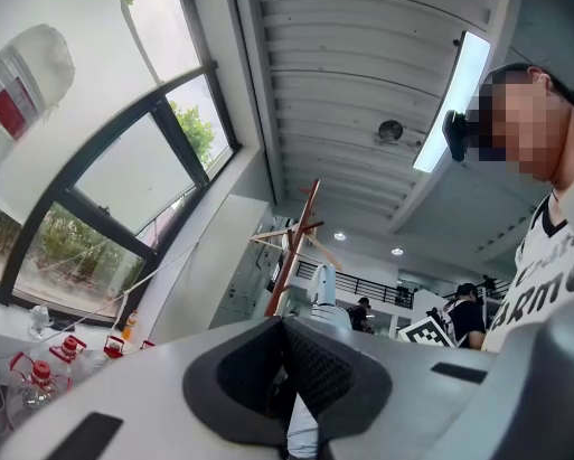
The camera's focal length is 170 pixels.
- Compute the depth of the surface at x=257, y=303 in camera coordinates. [metres]
- 1.85 m
- What's the camera's distance to the umbrella located at x=323, y=289? [metres]
- 0.31 m
- More than 0.3 m between the camera and the stand located at x=294, y=247? Reply YES or NO.
- YES
